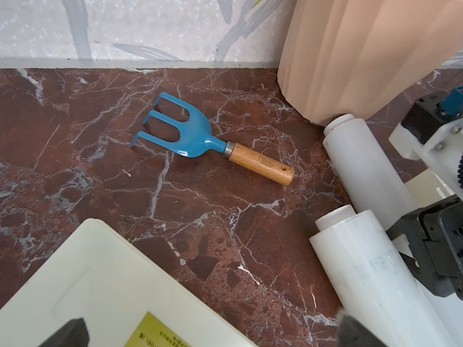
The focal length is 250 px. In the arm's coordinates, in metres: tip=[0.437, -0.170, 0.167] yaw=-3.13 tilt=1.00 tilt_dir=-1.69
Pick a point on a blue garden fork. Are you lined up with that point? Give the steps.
Blue garden fork: at (201, 142)
Where the gripper would land, going straight down: (188, 334)
Offset right in the picture ≈ 0.016 m
Offset up in the picture ≈ 0.189 m
Picture right, in the arm's axes = (cos(yaw), sin(yaw)) = (cos(-3.13), sin(-3.13)) = (-1.000, -0.012)
Picture up, in the arm's axes = (-sin(yaw), cos(yaw)) = (0.012, -1.000)
Move = offset right × picture right + offset up × picture up = 0.016 × (-1.000, -0.012) + 0.189 × (0.012, -1.000) = (-0.014, -0.189) m
Target = tip + move = (0.437, -0.170) + (-0.014, -0.189) = (0.423, -0.359) m
Length of the move = √((-0.014)² + (-0.189)²) = 0.190 m
Lined up (within 0.02 m)? 0.190 ≥ 0.02, so no
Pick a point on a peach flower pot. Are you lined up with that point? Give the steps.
Peach flower pot: at (379, 42)
Where the gripper would land, going straight down: (188, 334)
Offset right in the picture ≈ 0.170 m
Offset up in the picture ≈ 0.235 m
Picture right, in the arm's axes = (cos(yaw), sin(yaw)) = (cos(-3.13), sin(-3.13)) = (-1.000, -0.012)
Picture up, in the arm's axes = (-sin(yaw), cos(yaw)) = (0.012, -1.000)
Move = offset right × picture right + offset up × picture up = 0.170 × (-1.000, -0.012) + 0.235 × (0.012, -1.000) = (-0.167, -0.237) m
Target = tip + move = (0.437, -0.170) + (-0.167, -0.237) = (0.270, -0.407) m
Length of the move = √((-0.167)² + (-0.237)²) = 0.290 m
Lined up (within 0.02 m)? 0.290 ≥ 0.02, so no
